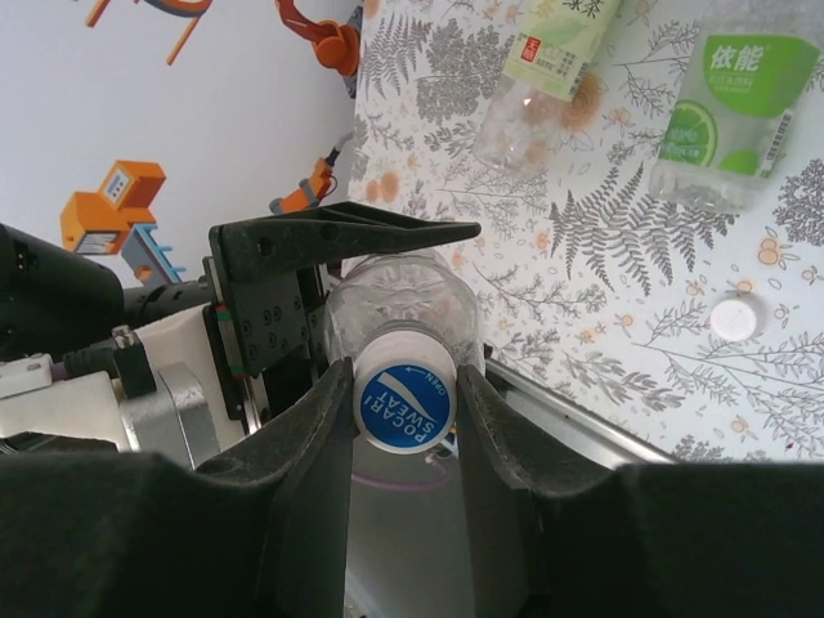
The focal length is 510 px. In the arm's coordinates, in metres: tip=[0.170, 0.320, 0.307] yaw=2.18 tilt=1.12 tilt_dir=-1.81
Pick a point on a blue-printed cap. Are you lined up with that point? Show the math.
Blue-printed cap: pixel (402, 408)
Going straight down, the gripper lands at: (781, 305)
Offset right in the image ≈ 0.011 m (measured in the arm's xy plane; from this camera angle, the point appears left of the landing spot)
Offset up in the image ≈ -0.007 m
Image right, in the arm's axes = (cos(yaw), sin(yaw)) = (cos(2.18), sin(2.18)) = (-0.572, 0.820)
Image up, in the arm's axes = (-sin(yaw), cos(yaw)) = (-0.820, -0.572)
Move = offset right × image right + offset up × image up = 0.011 × (-0.572, 0.820) + (-0.007) × (-0.820, -0.572) = (-0.001, 0.013) m
Target = tip + move = (0.170, 0.320) + (-0.001, 0.013) = (0.169, 0.333) m
Length of the move = √((-0.001)² + 0.013²) = 0.013 m
Lined up (within 0.02 m)? 0.013 < 0.02, so yes
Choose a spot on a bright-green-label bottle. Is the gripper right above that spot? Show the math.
Bright-green-label bottle: pixel (740, 103)
Going straight down, the gripper lands at: (781, 305)
Offset right in the image ≈ -0.011 m
Offset up in the image ≈ 0.117 m
Image right, in the arm's axes = (cos(yaw), sin(yaw)) = (cos(2.18), sin(2.18)) = (-0.572, 0.820)
Image up, in the arm's axes = (-sin(yaw), cos(yaw)) = (-0.820, -0.572)
Move = offset right × image right + offset up × image up = -0.011 × (-0.572, 0.820) + 0.117 × (-0.820, -0.572) = (-0.090, -0.076) m
Target = tip + move = (0.170, 0.320) + (-0.090, -0.076) = (0.080, 0.244) m
Length of the move = √((-0.090)² + (-0.076)²) = 0.118 m
Lined up (within 0.02 m)? 0.118 ≥ 0.02, so no
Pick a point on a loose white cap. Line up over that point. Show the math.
Loose white cap: pixel (734, 318)
Going straight down, the gripper lands at: (781, 305)
Offset right in the image ≈ -0.022 m
Offset up in the image ≈ -0.010 m
Image right, in the arm's axes = (cos(yaw), sin(yaw)) = (cos(2.18), sin(2.18)) = (-0.572, 0.820)
Image up, in the arm's axes = (-sin(yaw), cos(yaw)) = (-0.820, -0.572)
Move = offset right × image right + offset up × image up = -0.022 × (-0.572, 0.820) + (-0.010) × (-0.820, -0.572) = (0.021, -0.012) m
Target = tip + move = (0.170, 0.320) + (0.021, -0.012) = (0.191, 0.308) m
Length of the move = √(0.021² + (-0.012)²) = 0.024 m
Lined up before the move (within 0.02 m)? 0.024 ≥ 0.02, so no
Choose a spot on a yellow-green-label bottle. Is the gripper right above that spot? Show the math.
Yellow-green-label bottle: pixel (555, 50)
Going straight down, the gripper lands at: (781, 305)
Offset right in the image ≈ -0.143 m
Offset up in the image ≈ 0.184 m
Image right, in the arm's axes = (cos(yaw), sin(yaw)) = (cos(2.18), sin(2.18)) = (-0.572, 0.820)
Image up, in the arm's axes = (-sin(yaw), cos(yaw)) = (-0.820, -0.572)
Move = offset right × image right + offset up × image up = -0.143 × (-0.572, 0.820) + 0.184 × (-0.820, -0.572) = (-0.069, -0.223) m
Target = tip + move = (0.170, 0.320) + (-0.069, -0.223) = (0.101, 0.097) m
Length of the move = √((-0.069)² + (-0.223)²) = 0.233 m
Lined up (within 0.02 m)? 0.233 ≥ 0.02, so no
